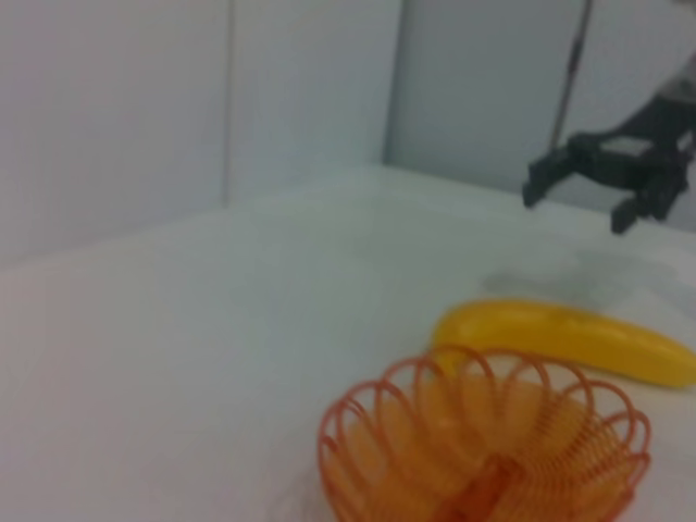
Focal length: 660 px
[request] Which is closer to the camera if you compare the basket at (484,457) and the spot at pixel (571,228)? Format: JSON
[reply] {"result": "basket at (484,457)"}
[request] Next, the distance between the basket at (484,457) and the spot at pixel (65,152). In millimeters, please. Format: JSON
[reply] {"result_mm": 426}
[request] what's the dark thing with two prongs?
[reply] It's a robot gripper.
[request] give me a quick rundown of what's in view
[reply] An orange-red woven basket sits at the bottom of the frame on a white surface, with a long yellow object just behind it. A dark robot gripper hangs in from the upper right. Pale panels stand along the back, and the image is fairly blurry.
[request] Distance of the spot at pixel (343,138) from the lens? In millimeters, please. Format: JSON
[reply] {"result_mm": 947}
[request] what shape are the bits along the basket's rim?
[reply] Rounded, overlapping loops
[request] Quick one: depth of the spot at pixel (34,393)? In millimeters, please. Format: JSON
[reply] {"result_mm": 414}
